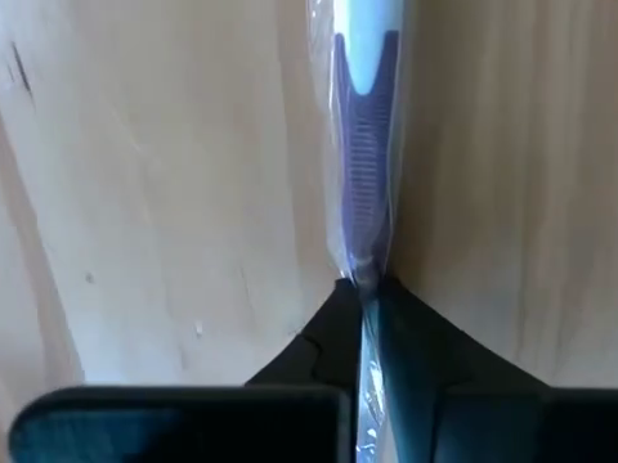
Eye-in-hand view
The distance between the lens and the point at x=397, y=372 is 7.9 centimeters.
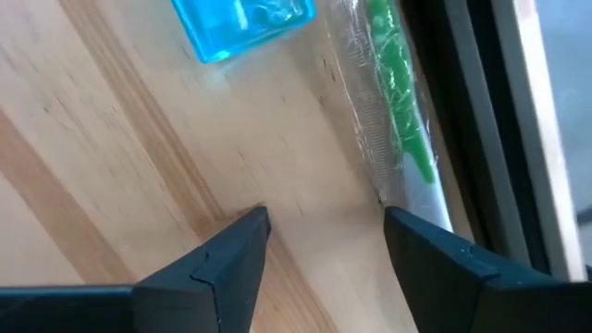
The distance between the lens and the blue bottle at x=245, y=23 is 7.6 centimeters.
